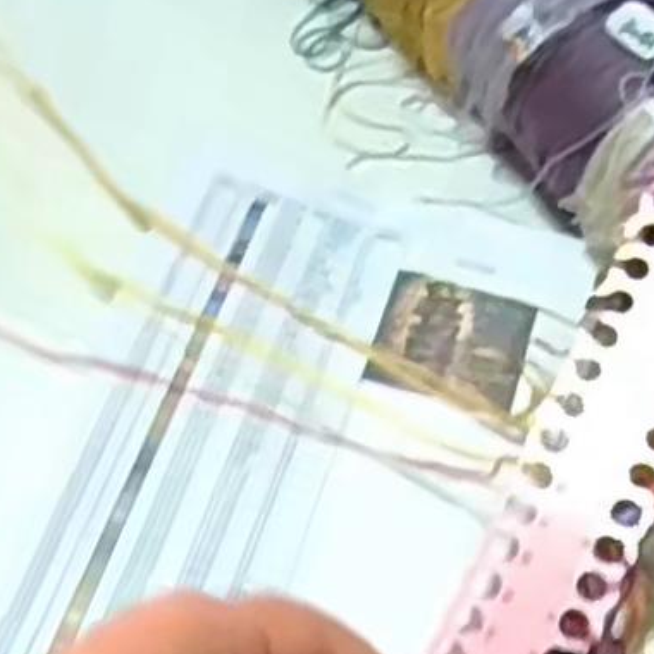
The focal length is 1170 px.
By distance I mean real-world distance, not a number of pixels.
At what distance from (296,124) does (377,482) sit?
0.717 feet

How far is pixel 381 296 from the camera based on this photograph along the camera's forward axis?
1.808 ft

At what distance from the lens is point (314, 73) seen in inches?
25.47

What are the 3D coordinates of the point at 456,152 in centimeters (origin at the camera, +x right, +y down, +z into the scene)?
(6.8, -9.0, 61.3)

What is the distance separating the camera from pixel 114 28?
25.44 inches

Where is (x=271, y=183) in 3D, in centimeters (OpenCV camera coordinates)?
(-2.7, -7.1, 59.4)

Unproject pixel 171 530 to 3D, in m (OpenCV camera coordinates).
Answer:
(-0.063, 0.084, 0.479)

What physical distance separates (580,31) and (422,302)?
0.465 ft

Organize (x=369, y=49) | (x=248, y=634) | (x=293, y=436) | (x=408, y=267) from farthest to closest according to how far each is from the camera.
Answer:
1. (x=369, y=49)
2. (x=408, y=267)
3. (x=293, y=436)
4. (x=248, y=634)

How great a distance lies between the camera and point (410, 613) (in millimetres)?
453

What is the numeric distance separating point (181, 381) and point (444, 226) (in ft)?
0.505

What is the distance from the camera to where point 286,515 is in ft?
1.595

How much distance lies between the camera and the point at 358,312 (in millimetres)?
547

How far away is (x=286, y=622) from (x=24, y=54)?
398 millimetres

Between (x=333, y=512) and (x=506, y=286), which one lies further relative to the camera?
(x=506, y=286)

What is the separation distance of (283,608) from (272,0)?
432 millimetres

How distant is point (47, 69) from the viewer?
2.036 feet

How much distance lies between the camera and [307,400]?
0.519 m

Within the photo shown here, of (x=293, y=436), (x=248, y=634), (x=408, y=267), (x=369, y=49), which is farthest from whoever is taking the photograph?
(x=369, y=49)

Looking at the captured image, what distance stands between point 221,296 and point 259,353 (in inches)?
1.41

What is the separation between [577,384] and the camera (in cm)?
46.6

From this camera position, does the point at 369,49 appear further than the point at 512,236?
Yes

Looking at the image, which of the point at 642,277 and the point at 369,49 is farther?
the point at 369,49
